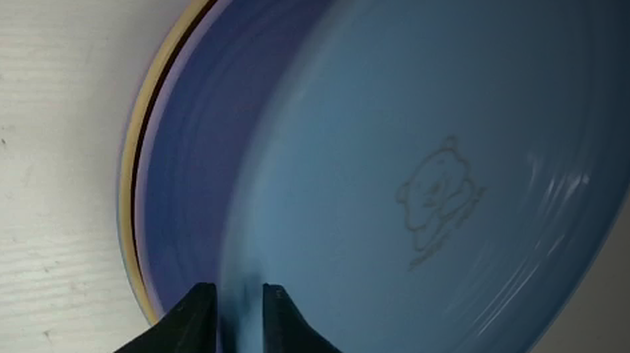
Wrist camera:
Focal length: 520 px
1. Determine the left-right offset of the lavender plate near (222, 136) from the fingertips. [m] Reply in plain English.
0.007 m left to line up with the lavender plate near (222, 136).
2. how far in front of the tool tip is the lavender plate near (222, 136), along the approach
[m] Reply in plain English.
0.065 m from the fingertips.
